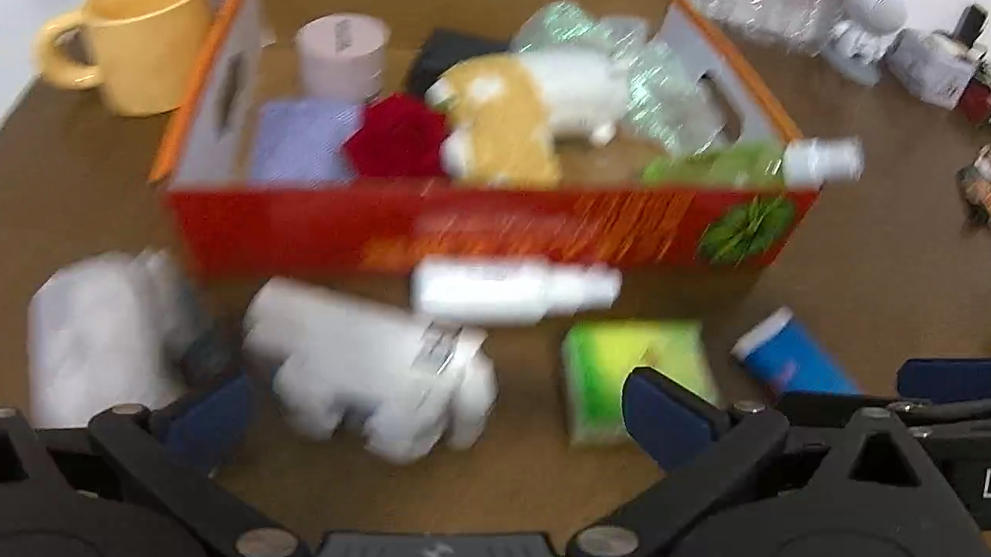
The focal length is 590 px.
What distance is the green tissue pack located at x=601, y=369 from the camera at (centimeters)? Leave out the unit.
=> 24.4
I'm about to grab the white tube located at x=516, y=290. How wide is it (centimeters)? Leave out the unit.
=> 3.0
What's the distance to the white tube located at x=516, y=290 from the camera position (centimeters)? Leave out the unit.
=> 26.4
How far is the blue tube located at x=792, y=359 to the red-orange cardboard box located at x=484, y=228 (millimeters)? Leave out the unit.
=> 178
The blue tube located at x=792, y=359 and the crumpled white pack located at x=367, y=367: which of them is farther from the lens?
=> blue tube
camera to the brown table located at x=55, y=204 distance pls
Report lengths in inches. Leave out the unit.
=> 12.0
